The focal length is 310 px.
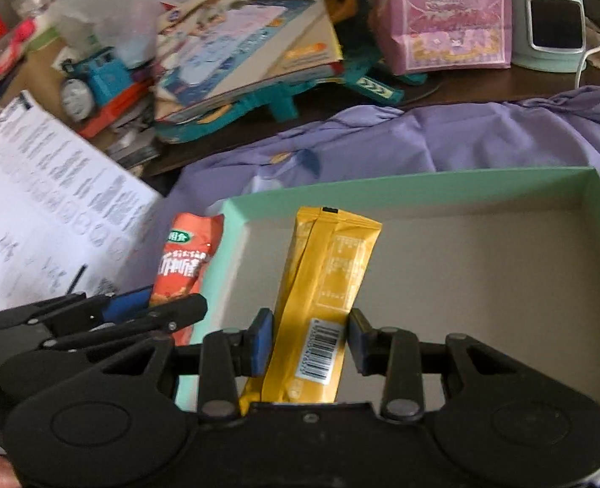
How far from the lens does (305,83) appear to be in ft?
1.29

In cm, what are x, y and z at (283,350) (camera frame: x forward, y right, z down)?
(12.5, -0.7, 4.4)

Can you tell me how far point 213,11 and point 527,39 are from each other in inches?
18.84

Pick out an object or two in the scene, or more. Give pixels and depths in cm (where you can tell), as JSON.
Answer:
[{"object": "blue toy train", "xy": [91, 80], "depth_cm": 46.5}, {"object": "large white printed sheet", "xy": [32, 211]}, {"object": "small mint appliance", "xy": [551, 20]}, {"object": "yellow snack packet", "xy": [325, 282], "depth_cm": 12.8}, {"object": "orange packet", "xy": [184, 257]}]

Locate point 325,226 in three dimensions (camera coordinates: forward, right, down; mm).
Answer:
(132, 11, -7)

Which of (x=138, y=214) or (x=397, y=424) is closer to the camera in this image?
(x=397, y=424)

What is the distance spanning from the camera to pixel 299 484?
0.04 meters

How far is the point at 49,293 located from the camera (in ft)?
1.42

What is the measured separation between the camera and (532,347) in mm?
170

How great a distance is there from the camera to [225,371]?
0.07 metres

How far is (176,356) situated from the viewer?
8.3 cm

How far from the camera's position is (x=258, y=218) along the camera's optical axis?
0.34m

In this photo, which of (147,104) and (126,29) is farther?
(147,104)

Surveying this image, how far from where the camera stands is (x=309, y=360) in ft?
0.40

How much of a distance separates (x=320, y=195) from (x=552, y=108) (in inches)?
12.74

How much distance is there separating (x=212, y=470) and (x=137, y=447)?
0.01 meters

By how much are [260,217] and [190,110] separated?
23.9 centimetres

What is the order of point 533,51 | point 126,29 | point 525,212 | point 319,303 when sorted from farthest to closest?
point 126,29, point 533,51, point 525,212, point 319,303
